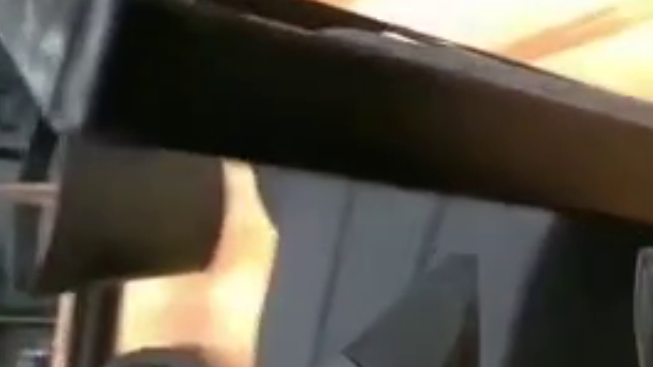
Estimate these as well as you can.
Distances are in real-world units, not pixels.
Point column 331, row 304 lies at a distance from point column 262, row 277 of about 90mm.
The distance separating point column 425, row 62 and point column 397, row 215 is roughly 279mm.
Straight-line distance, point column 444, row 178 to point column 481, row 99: 7mm.
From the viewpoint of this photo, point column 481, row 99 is 65mm away.
